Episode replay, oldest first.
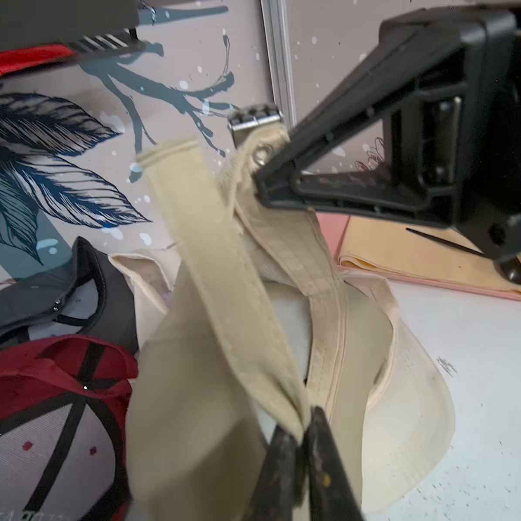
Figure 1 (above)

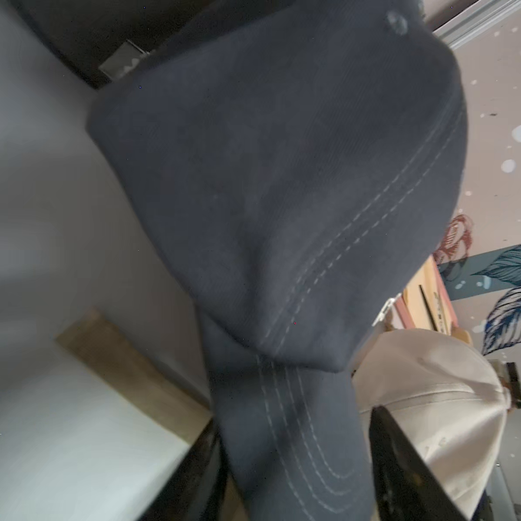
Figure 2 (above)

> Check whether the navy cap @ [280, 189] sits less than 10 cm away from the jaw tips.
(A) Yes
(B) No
(A) Yes
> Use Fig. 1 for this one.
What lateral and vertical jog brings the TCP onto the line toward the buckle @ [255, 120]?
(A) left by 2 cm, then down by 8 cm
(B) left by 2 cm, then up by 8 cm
(B) left by 2 cm, then up by 8 cm
